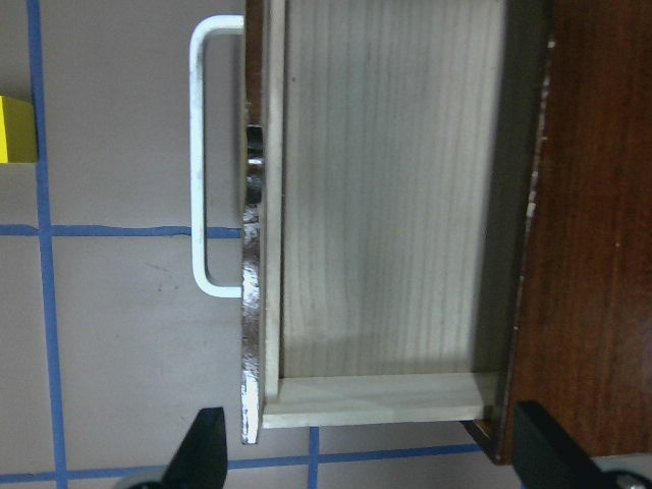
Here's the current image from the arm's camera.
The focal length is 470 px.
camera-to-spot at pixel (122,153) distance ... 16.4 in
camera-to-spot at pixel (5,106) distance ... 14.0 in
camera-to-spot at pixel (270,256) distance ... 10.6 in
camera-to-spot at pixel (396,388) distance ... 12.1 in
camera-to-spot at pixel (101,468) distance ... 18.0 in
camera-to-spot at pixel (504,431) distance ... 10.9 in
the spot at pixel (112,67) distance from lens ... 15.9 in
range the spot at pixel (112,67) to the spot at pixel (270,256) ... 10.1 in
